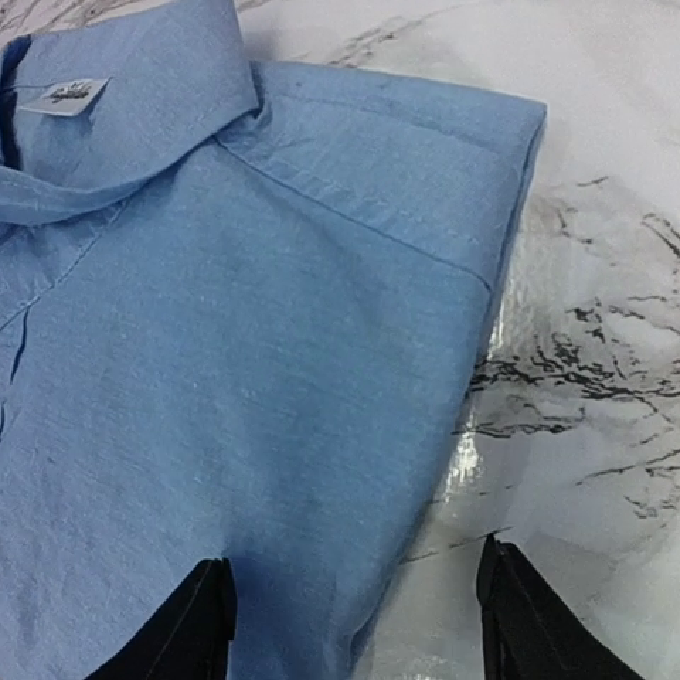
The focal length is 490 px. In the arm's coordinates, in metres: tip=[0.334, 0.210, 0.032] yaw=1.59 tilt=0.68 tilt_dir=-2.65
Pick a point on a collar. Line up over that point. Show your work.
Collar: at (173, 63)
Where the gripper would land: (350, 578)
Gap right in the image ~ -0.045 m
Gap up in the image ~ 0.130 m
Image right, in the arm's axes = (cos(yaw), sin(yaw)) = (cos(1.59), sin(1.59)) = (-0.019, 1.000)
Image up, in the arm's axes = (-sin(yaw), cos(yaw)) = (-1.000, -0.019)
Move = gap right * image right + gap up * image up = -0.045 * (-0.019, 1.000) + 0.130 * (-1.000, -0.019) = (-0.129, -0.047) m
Target = tip + move = (0.334, 0.210) + (-0.129, -0.047) = (0.205, 0.163) m
Length of the move = sqrt((-0.129)**2 + (-0.047)**2) = 0.137 m
Lined up before moving (within 0.02 m)? 0.137 >= 0.02, so no
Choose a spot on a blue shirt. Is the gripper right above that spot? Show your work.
Blue shirt: at (196, 301)
Where the gripper would land: (350, 578)
Gap right in the image ~ -0.035 m
Gap up in the image ~ 0.062 m
Image right, in the arm's axes = (cos(yaw), sin(yaw)) = (cos(1.59), sin(1.59)) = (-0.019, 1.000)
Image up, in the arm's axes = (-sin(yaw), cos(yaw)) = (-1.000, -0.019)
Move = gap right * image right + gap up * image up = -0.035 * (-0.019, 1.000) + 0.062 * (-1.000, -0.019) = (-0.061, -0.036) m
Target = tip + move = (0.334, 0.210) + (-0.061, -0.036) = (0.273, 0.174) m
Length of the move = sqrt((-0.061)**2 + (-0.036)**2) = 0.071 m
Lined up (within 0.02 m)? 0.071 >= 0.02, so no
